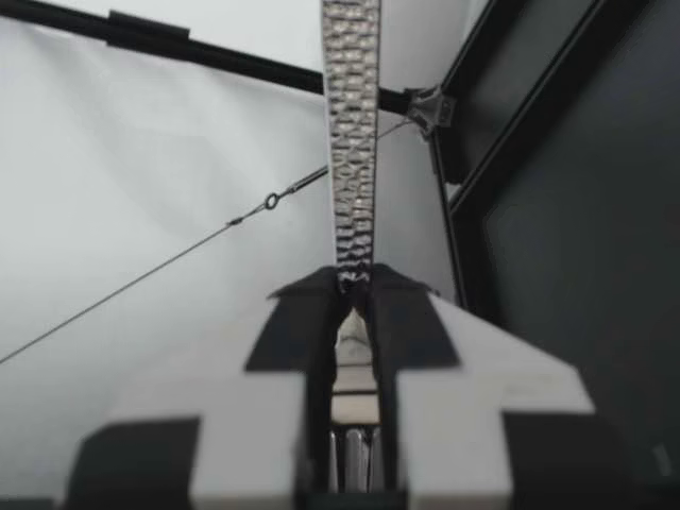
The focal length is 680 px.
nearer the camera, pixel (541, 109) or pixel (139, 128): Pixel (541, 109)
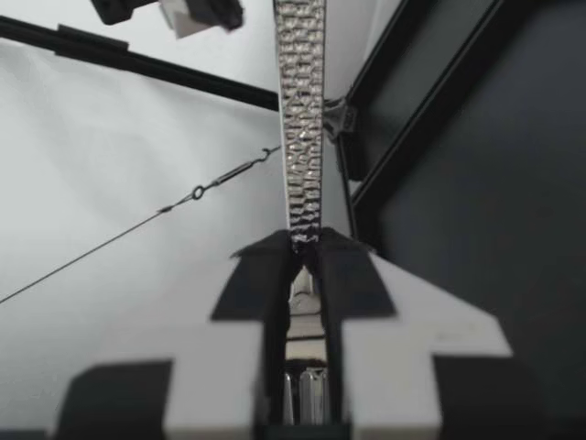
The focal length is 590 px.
nearer the camera, pixel (9, 187) or pixel (135, 143): Pixel (9, 187)
